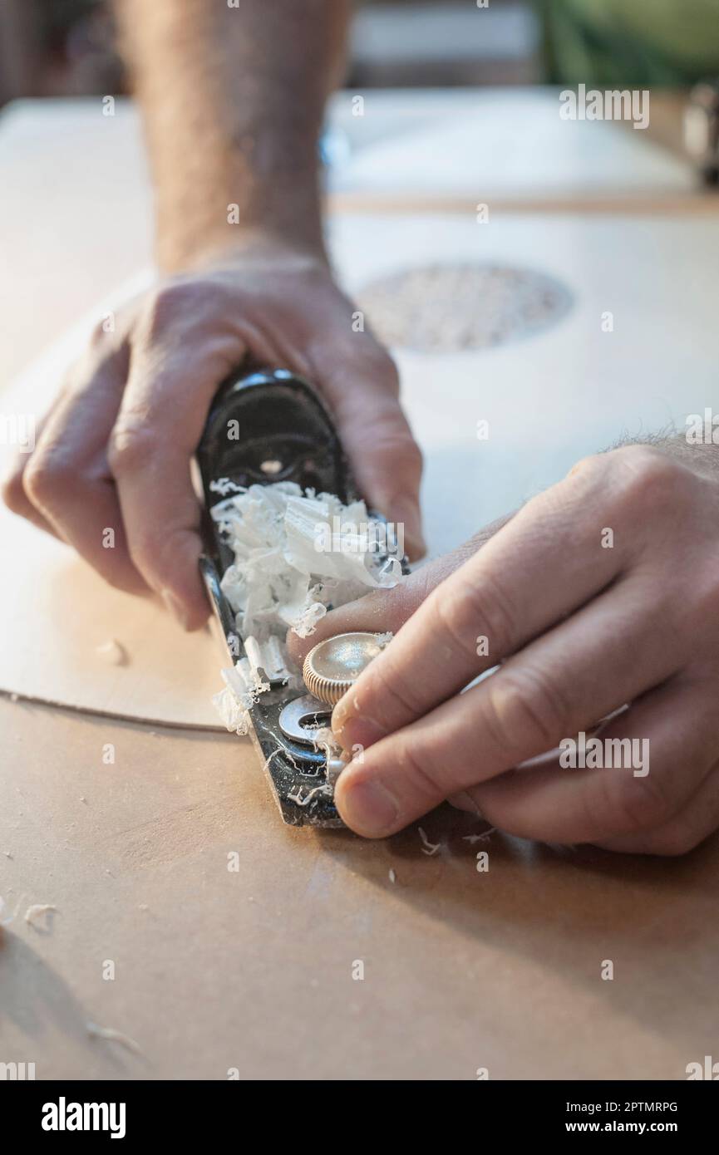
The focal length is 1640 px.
Q: Width of the pile of wood shavings at pixel <287, 577> please.
1: 3 centimetres
2: 9 centimetres
3: 5 centimetres
4: 15 centimetres
A: 3
Q: how wide is the hand plane, more than 13 centimetres?
1: No
2: Yes
A: 1
Q: How distant is the hand plane at pixel <266, 459> from the pile of wood shavings at pixel <287, 577>?
1: 11 centimetres
2: 7 centimetres
3: 5 centimetres
A: 3
Q: How far off is the hand plane from whoever took this picture?
1: 16 centimetres
2: 80 centimetres
3: 28 centimetres
4: 47 centimetres
A: 4
